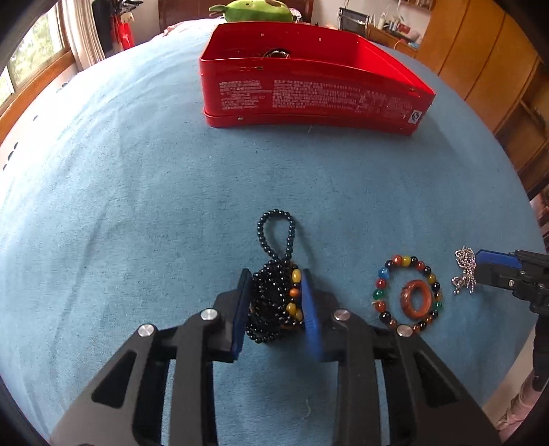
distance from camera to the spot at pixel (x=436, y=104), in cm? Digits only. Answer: 29.7
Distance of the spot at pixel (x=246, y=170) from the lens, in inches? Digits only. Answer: 6.1
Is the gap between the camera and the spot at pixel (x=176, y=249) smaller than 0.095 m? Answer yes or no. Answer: no
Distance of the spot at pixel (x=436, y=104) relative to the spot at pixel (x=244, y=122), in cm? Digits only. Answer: 42.6
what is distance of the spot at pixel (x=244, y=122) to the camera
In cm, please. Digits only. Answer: 17.5
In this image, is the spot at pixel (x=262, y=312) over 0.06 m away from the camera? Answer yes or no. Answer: yes
